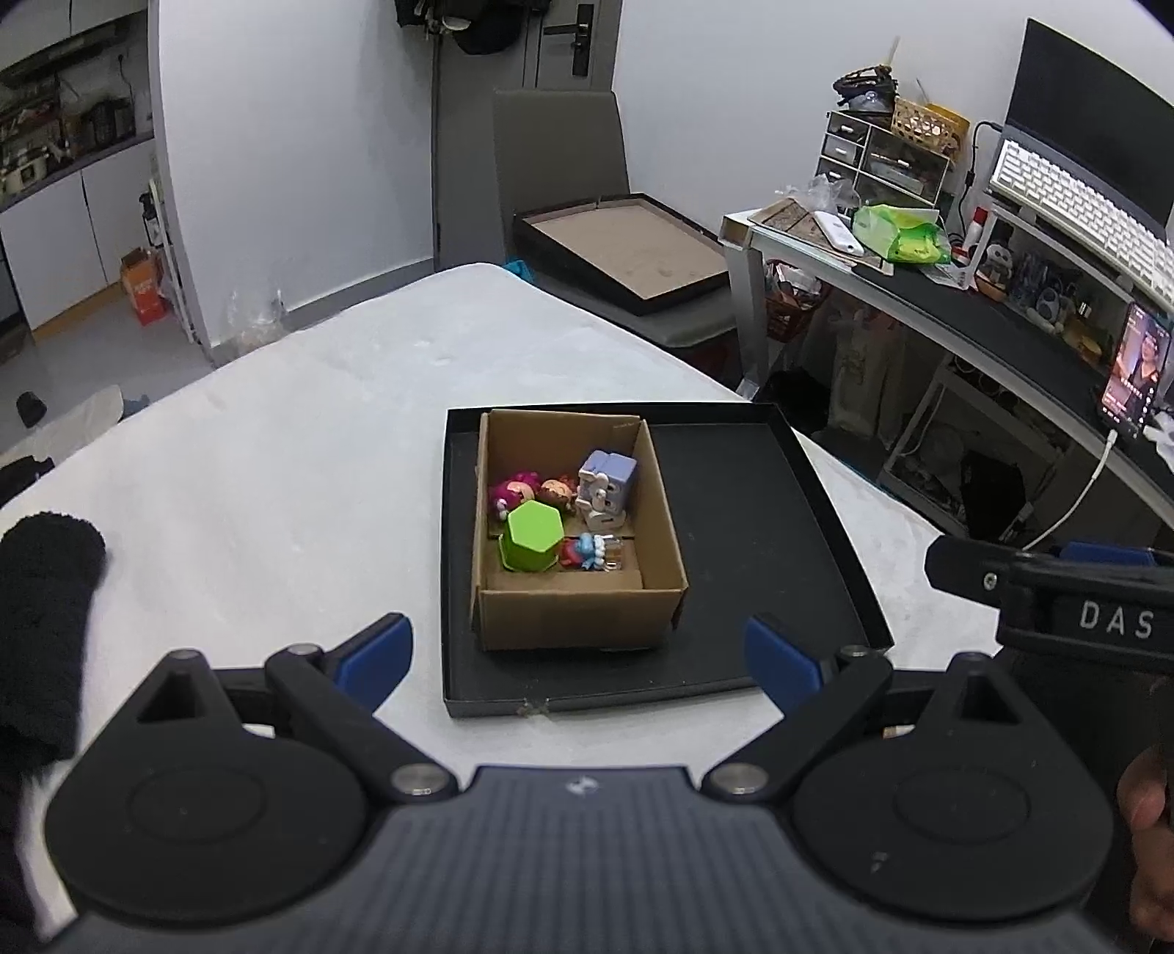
Question: Could you figure out which of the cardboard box and the pink figurine is farther away? Tell me briefly.
Answer: It's the pink figurine.

Question: What's the distance to the black tray from the camera position? Tell me briefly.
Answer: The depth is 0.547 m.

Question: open gripper how much for the green hexagonal cup? Tell me briefly.
Answer: Somewhere near 0.049 m.

Question: Distance of the lavender cube toy from the lens? Tell me briefly.
Answer: Depth: 0.475 m.

Question: camera to the white table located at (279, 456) distance pls
Tell me briefly.
Answer: Its depth is about 0.561 m.

